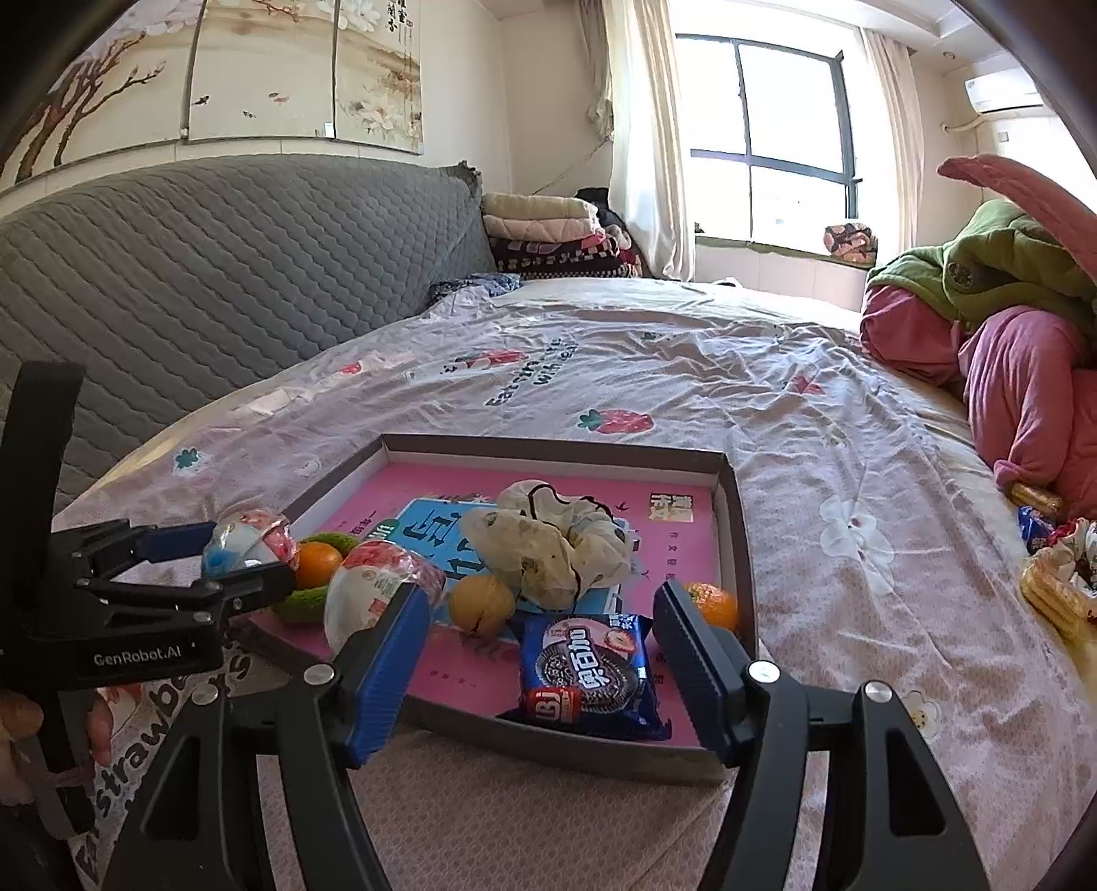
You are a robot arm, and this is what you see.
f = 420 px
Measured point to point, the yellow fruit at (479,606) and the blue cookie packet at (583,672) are 2.5 in apart.
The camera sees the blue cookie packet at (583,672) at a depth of 6.0 in.
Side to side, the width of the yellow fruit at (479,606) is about 1.2 in.
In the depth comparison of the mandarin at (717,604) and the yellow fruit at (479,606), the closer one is the mandarin.
